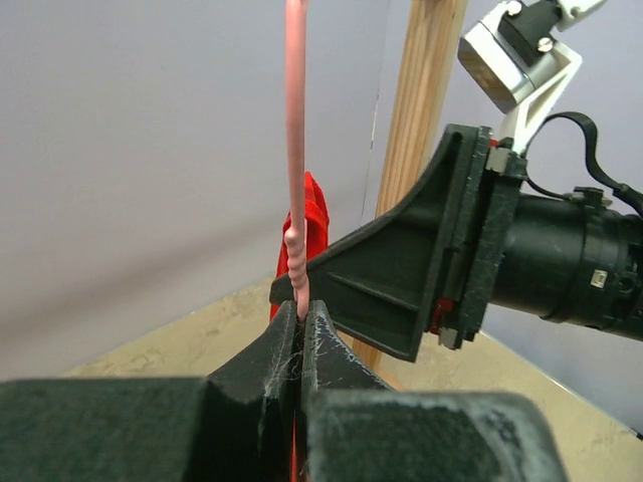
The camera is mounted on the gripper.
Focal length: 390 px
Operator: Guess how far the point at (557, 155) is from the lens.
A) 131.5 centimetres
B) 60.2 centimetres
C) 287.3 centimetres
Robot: B
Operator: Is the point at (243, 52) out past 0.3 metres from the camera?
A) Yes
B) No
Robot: A
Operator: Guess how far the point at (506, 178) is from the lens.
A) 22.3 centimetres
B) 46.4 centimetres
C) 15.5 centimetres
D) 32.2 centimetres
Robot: C
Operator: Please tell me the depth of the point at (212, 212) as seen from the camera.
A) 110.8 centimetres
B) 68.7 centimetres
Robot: B
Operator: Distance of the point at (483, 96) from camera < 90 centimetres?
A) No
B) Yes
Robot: B
